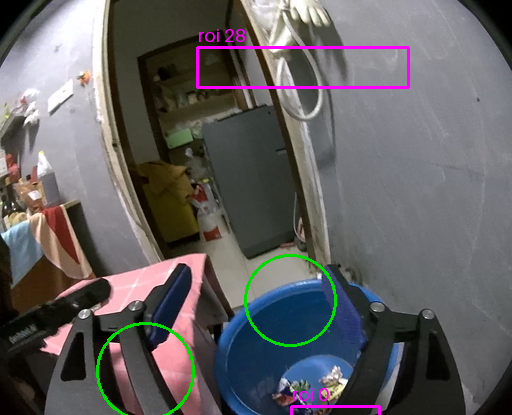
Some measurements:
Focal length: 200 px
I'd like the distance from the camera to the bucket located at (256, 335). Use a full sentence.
The photo places the bucket located at (256, 335) at a depth of 316 millimetres.
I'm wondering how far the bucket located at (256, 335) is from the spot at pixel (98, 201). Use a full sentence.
The straight-line distance between the spot at pixel (98, 201) and the bucket located at (256, 335) is 744 millimetres.
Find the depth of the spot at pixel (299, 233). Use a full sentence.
Looking through the camera, the spot at pixel (299, 233) is about 1184 millimetres away.
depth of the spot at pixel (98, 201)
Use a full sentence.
The z-distance from the camera to the spot at pixel (98, 201) is 608 millimetres.
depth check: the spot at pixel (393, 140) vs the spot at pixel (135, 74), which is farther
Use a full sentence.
Checking the spot at pixel (393, 140) against the spot at pixel (135, 74), the farther from the camera turns out to be the spot at pixel (135, 74).
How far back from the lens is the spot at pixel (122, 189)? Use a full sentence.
In camera coordinates, the spot at pixel (122, 189) has a depth of 633 millimetres.
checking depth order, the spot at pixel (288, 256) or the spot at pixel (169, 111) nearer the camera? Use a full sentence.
Measured from the camera, the closer of the spot at pixel (288, 256) and the spot at pixel (169, 111) is the spot at pixel (288, 256).
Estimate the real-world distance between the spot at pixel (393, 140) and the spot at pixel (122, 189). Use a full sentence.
The straight-line distance between the spot at pixel (393, 140) and the spot at pixel (122, 189) is 919 millimetres.
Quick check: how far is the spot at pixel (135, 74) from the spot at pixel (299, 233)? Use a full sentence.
Measured point to point, the spot at pixel (135, 74) and the spot at pixel (299, 233) are 2191 millimetres apart.
